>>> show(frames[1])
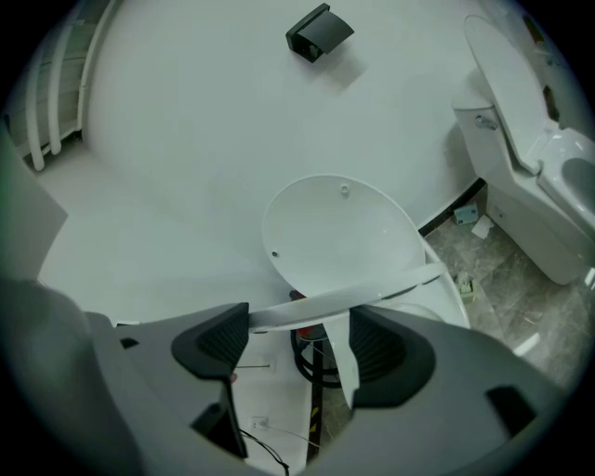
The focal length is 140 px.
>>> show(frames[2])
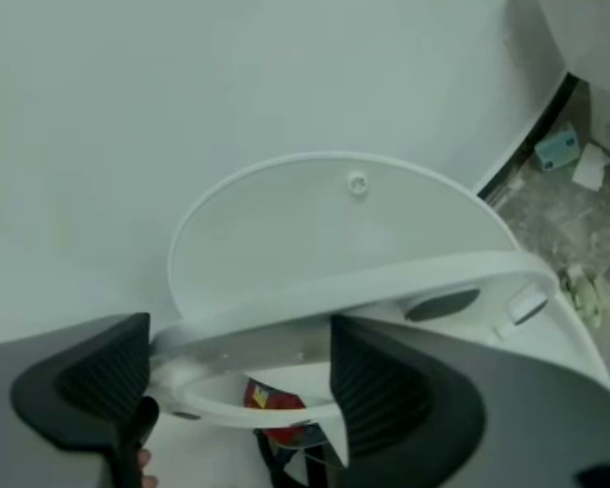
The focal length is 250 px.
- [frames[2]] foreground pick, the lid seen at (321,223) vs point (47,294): lid seen at (321,223)
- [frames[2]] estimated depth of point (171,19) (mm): 265
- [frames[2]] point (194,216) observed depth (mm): 201
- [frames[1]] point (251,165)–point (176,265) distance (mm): 656
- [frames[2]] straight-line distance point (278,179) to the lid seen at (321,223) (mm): 55
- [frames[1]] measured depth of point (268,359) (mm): 627
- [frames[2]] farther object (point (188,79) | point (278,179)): point (188,79)
